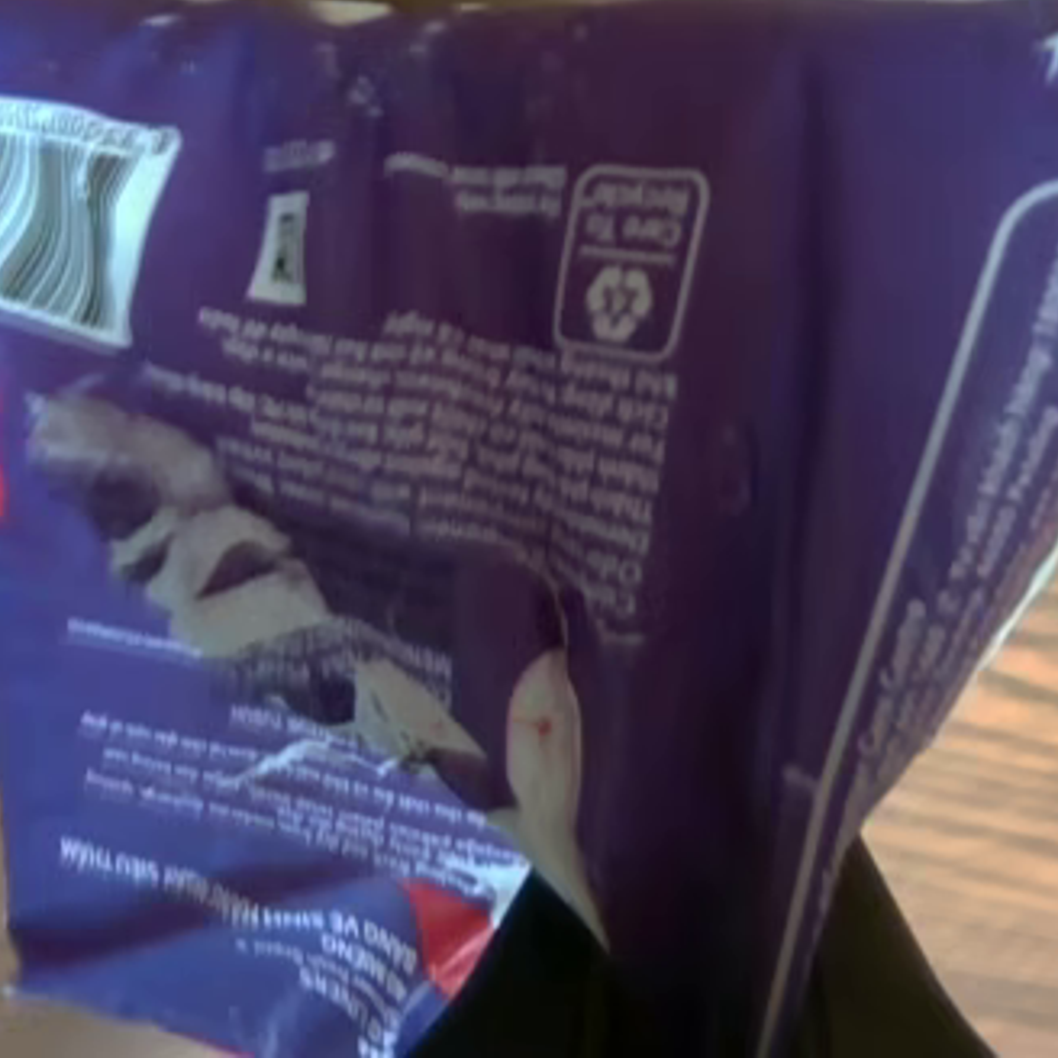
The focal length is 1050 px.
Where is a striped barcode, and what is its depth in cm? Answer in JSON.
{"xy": [40, 169], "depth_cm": 14.3}
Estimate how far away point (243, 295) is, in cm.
13.7
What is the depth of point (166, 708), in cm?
14.7
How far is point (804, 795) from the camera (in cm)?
6.8
